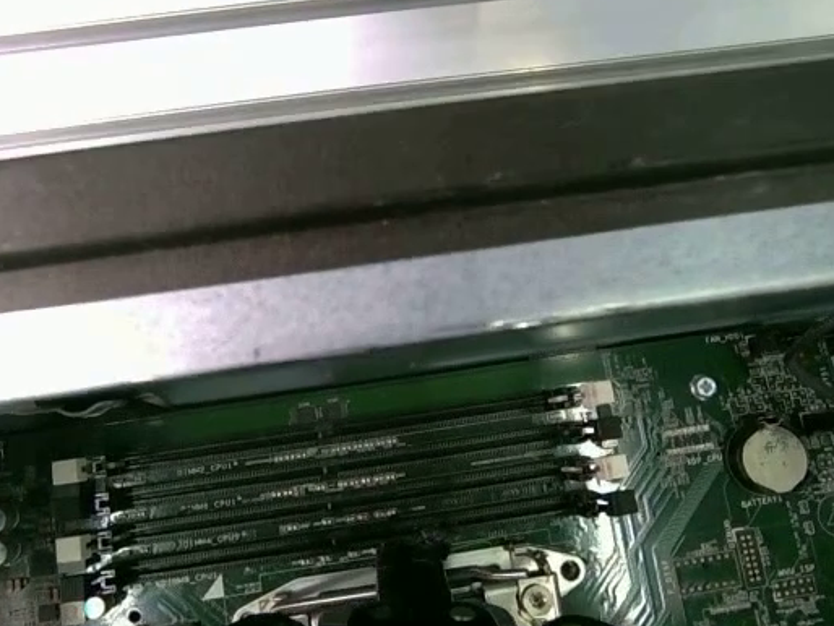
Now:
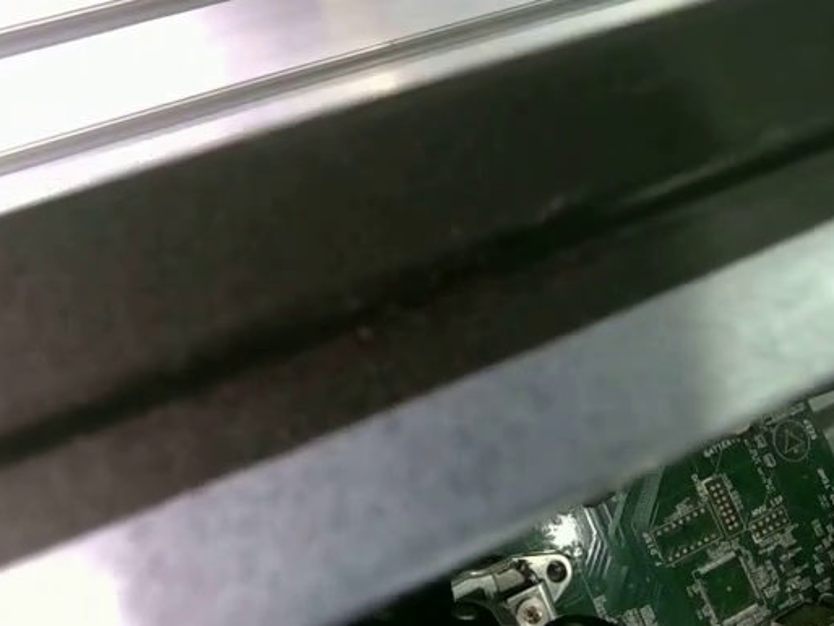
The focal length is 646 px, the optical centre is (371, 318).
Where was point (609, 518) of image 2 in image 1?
[631, 537]
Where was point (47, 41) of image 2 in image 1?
[237, 24]
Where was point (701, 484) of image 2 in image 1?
[732, 531]
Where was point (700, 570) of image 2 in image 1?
[711, 609]
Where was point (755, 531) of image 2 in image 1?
[777, 590]
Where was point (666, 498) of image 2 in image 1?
[692, 534]
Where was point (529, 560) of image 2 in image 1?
[547, 552]
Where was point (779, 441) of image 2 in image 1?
[824, 513]
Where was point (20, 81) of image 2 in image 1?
[208, 54]
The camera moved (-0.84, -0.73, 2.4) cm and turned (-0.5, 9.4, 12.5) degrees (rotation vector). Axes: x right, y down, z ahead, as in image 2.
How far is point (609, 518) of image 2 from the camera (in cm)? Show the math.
In image 1: (631, 537)
Lens distortion: small
With the camera's turn undone = (631, 537) rotated by (0.5, -9.4, -12.5) degrees = (552, 472)
Disparity in x = 552 - 609 = -57 px
Pixels from centre = 552 - 371 = 181 px
Depth = (focal length × move right - pixels from centre × move ahead) / disparity = (646 × (-0.84) - 181 × 2.4) / (-57) = (-542.64 - 434.4) / (-57) = -977.04 / (-57) = 17.1 cm
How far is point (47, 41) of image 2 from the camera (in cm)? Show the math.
In image 1: (237, 24)
Lens distortion: small
With the camera's turn undone = (237, 24) rotated by (0.5, -9.4, -12.5) degrees = (55, 50)
Disparity in y = 50 - 41 = 9 px, too small to triangulate
Depth ≈ 20.2 cm
